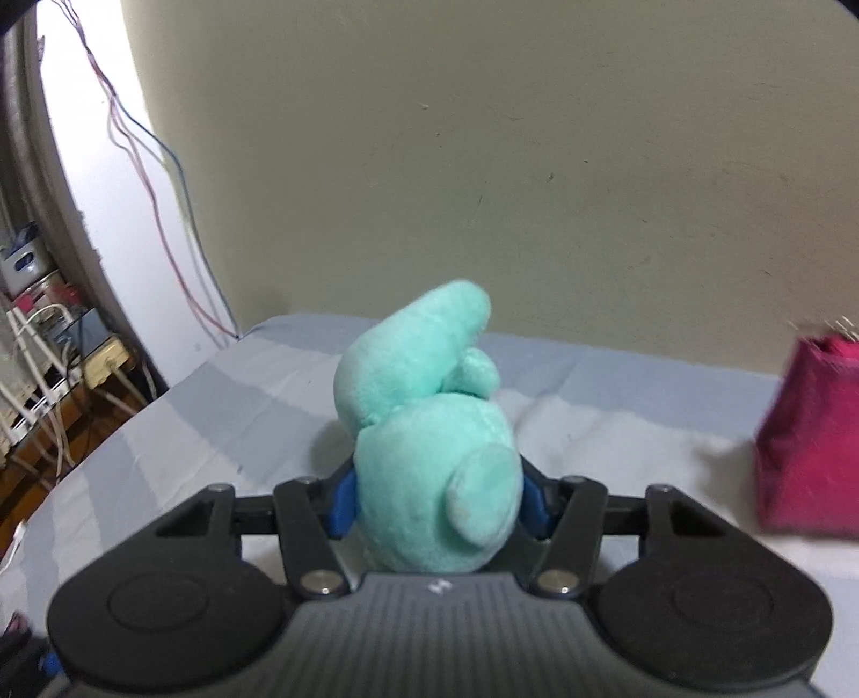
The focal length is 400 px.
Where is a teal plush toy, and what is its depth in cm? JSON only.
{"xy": [436, 456], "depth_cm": 9.9}
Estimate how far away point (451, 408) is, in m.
0.111
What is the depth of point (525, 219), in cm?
21.6
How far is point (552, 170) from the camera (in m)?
0.188
